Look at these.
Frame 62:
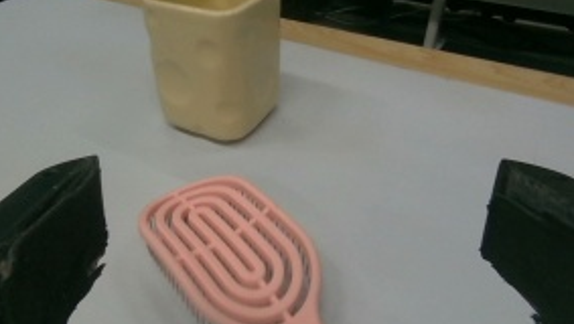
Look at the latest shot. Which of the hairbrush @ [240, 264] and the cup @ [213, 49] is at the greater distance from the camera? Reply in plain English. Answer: I think the cup.
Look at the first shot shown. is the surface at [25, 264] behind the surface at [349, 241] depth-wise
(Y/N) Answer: N.
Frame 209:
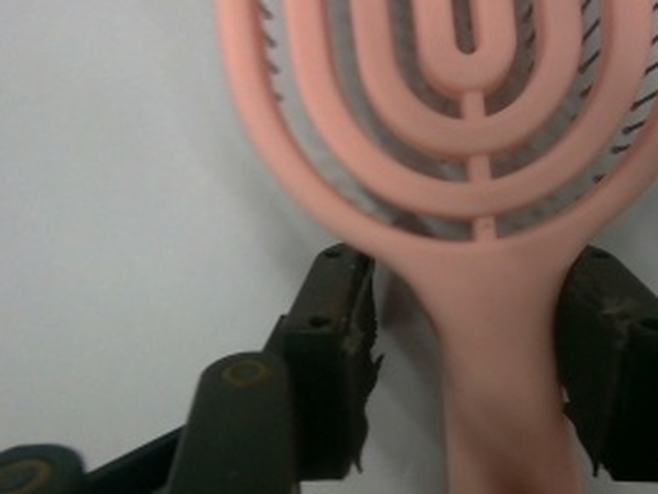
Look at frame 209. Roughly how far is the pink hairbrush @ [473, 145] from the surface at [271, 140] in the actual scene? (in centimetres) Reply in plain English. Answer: Somewhere around 2.6 cm.
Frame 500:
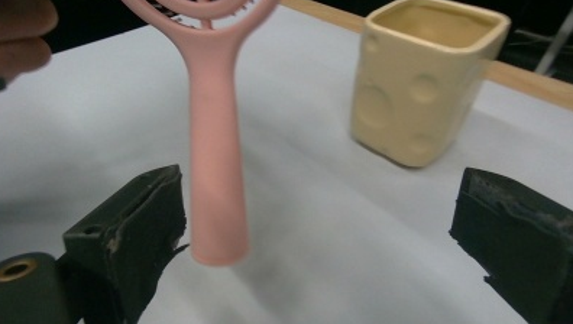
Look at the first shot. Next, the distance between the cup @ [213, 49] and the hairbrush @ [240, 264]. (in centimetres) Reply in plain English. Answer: My estimate is 14.6 cm.
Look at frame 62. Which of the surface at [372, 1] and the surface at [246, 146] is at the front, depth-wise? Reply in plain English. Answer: The surface at [246, 146] is nearer.
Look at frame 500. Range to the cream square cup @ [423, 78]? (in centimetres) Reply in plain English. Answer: Maybe 21.0 cm.
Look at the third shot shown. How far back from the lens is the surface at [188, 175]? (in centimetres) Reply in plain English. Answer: Estimated at 27.7 cm.
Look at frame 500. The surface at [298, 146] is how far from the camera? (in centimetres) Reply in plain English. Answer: Maybe 29.7 cm.
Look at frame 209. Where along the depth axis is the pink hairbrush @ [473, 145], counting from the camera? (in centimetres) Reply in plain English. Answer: It's 7.0 cm away.
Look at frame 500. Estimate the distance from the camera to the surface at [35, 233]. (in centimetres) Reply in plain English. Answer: It's 23.9 cm away.
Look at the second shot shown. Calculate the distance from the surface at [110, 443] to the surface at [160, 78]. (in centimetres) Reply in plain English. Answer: Roughly 7.7 cm.
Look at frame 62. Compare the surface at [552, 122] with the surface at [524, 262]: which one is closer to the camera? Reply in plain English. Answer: That's the surface at [524, 262].
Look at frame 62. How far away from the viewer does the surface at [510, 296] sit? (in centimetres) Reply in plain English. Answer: Approximately 25.4 cm.
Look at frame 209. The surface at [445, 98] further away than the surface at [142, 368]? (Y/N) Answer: N.
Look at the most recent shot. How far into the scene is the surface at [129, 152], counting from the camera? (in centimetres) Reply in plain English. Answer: Depth: 30.0 cm.
